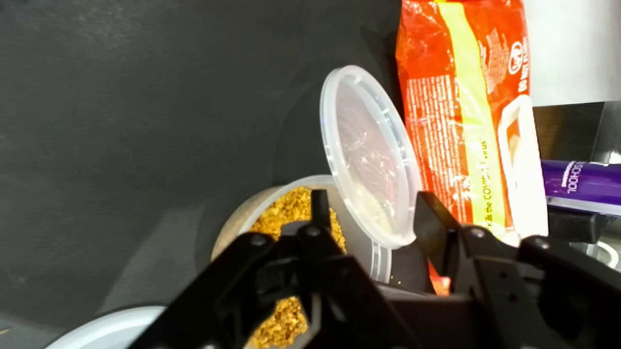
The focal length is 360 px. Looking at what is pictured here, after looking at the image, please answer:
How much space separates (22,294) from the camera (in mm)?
157

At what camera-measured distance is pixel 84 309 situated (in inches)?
6.77

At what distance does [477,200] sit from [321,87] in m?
0.148

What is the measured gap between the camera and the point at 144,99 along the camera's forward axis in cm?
17.6

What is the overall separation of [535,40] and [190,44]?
401 millimetres

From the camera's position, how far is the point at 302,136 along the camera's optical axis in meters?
0.232

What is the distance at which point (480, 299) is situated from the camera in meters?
0.090

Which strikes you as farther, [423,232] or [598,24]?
[598,24]

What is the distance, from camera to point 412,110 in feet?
0.863

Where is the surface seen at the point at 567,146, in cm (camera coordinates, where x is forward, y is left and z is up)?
(44.1, -31.9, 3.5)

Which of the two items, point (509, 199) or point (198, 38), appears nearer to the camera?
point (198, 38)

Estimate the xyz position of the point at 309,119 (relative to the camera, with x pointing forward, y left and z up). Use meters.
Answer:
(0.234, 0.001, 0.036)

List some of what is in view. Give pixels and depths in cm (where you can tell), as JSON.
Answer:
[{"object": "clear lid", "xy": [369, 146]}, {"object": "red packet", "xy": [466, 111], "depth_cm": 24.5}]

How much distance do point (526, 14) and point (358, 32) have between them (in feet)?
0.895

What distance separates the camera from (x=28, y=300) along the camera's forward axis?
159mm

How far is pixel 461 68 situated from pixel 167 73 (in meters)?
0.182

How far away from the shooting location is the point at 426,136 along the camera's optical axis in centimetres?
26.6

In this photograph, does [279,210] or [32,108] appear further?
[279,210]
